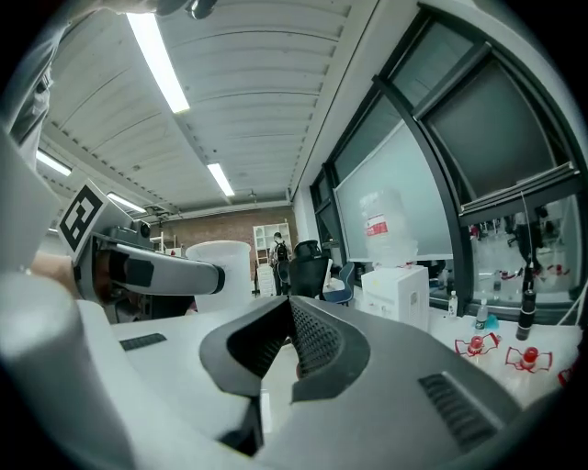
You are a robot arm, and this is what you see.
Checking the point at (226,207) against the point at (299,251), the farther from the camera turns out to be the point at (226,207).
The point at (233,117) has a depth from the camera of 1.45 meters.
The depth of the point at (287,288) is 3.00 meters.
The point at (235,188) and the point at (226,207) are 0.65 meters apart.
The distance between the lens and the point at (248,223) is 3.92 meters.
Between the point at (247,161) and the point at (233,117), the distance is 1.02 meters.
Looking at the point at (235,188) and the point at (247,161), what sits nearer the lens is the point at (247,161).
